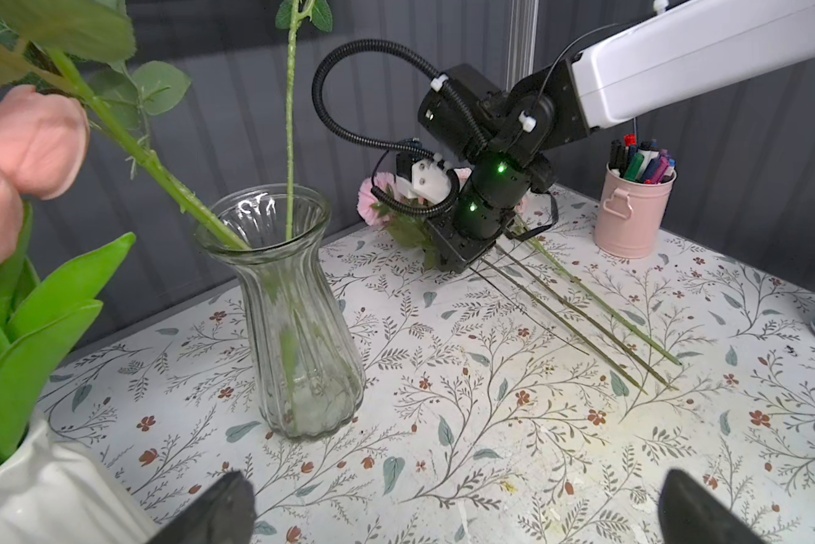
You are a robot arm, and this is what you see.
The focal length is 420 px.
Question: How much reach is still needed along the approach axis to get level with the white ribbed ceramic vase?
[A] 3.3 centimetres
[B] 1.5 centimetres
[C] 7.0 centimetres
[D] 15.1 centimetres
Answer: C

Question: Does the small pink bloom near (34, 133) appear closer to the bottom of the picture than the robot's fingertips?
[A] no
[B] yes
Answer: A

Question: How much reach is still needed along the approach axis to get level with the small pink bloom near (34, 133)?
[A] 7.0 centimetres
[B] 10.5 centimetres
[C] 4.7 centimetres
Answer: B

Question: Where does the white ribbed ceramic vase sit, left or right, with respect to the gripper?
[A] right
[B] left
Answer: B

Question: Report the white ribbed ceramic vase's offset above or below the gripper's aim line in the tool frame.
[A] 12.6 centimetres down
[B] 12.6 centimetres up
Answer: A

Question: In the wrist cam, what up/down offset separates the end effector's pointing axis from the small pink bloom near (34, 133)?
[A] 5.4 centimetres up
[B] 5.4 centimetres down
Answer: A

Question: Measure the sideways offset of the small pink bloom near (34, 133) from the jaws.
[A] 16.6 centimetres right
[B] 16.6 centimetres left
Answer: B

